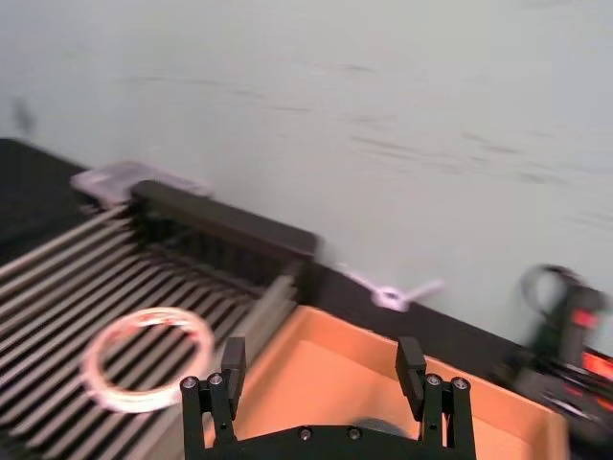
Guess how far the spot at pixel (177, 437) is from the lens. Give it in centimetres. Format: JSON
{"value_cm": 21.3}
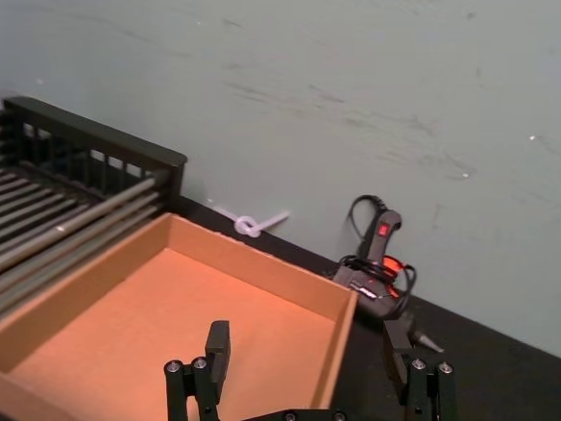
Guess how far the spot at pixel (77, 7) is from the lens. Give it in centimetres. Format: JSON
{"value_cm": 46.5}
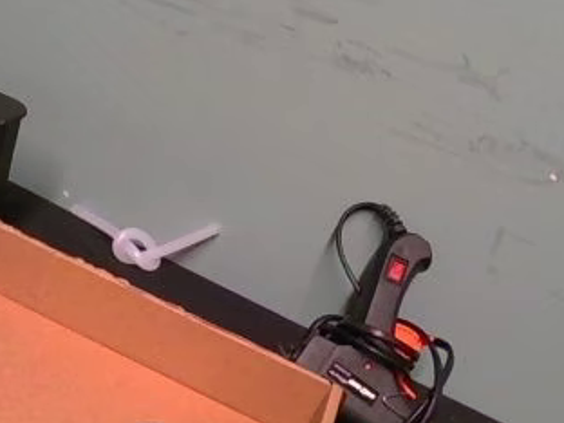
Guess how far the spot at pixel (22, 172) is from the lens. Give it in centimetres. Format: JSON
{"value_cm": 47.3}
